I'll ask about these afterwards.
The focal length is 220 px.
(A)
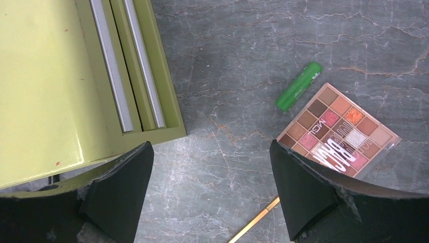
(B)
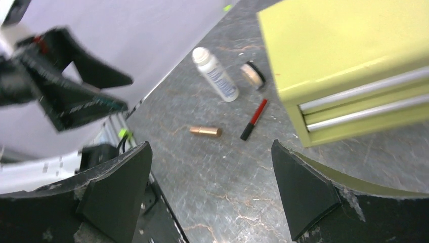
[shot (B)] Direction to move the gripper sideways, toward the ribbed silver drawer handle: right.
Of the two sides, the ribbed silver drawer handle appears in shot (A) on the left.
